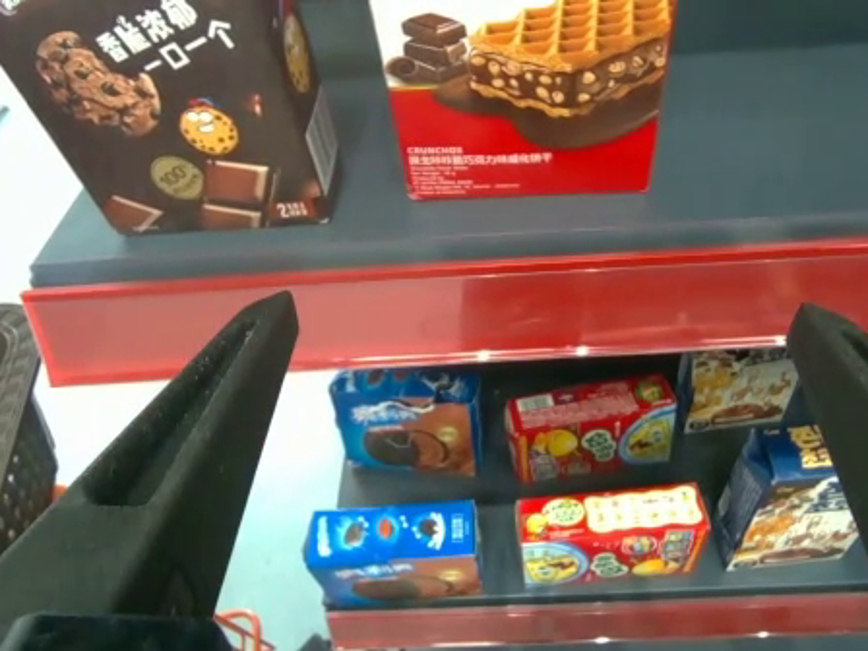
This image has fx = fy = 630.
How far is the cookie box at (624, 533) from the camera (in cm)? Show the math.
Actual size ~ 12.6 cm
Edge pixels: (523, 543), (708, 526)
Size in the image = sqrt((708 - 523)**2 + (543 - 526)**2) = 186 px
Distance from the camera = focal length * actual size / size in the image = 630 * 12.6 / 186 = 42.7 cm
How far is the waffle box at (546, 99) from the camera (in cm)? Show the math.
Actual size ~ 8.3 cm
Edge pixels: (390, 99), (661, 99)
Size in the image = 661 - 390 = 271 px
Distance from the camera = focal length * actual size / size in the image = 630 * 8.3 / 271 = 19.3 cm
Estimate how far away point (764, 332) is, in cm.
22.2
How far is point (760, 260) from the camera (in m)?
0.209
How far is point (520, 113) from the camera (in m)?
0.196
